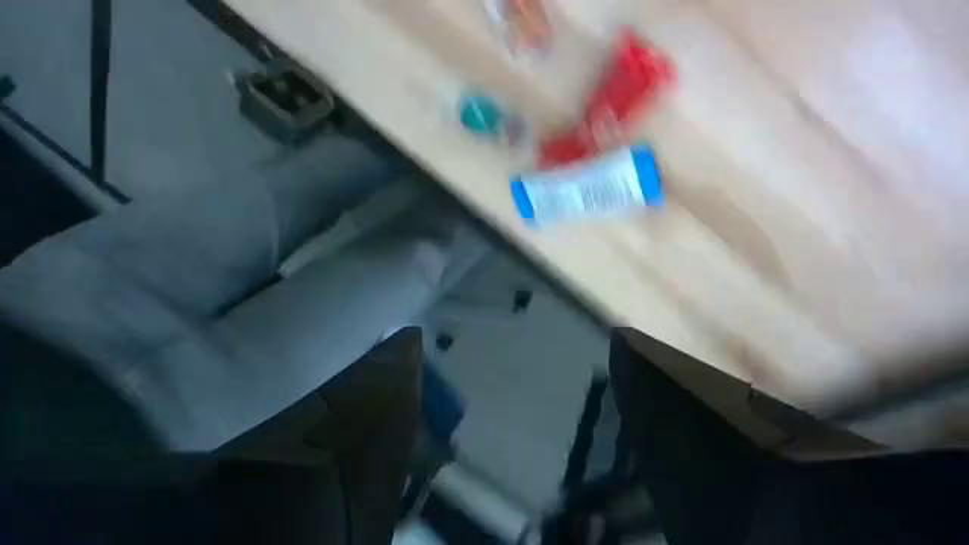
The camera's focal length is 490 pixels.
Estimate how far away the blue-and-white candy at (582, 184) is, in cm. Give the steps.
Physical span ≈ 9.9 cm
Opposite edges: (512, 196), (659, 172)
Span in the image = √((659 − 512)² + (196 − 172)²) = 149 px
Depth = focal length × physical span / span in the image = 490 × 9.9 / 149 = 32.6 cm
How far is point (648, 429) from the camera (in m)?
0.089
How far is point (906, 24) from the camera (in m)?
0.222
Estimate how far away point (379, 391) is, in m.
0.074
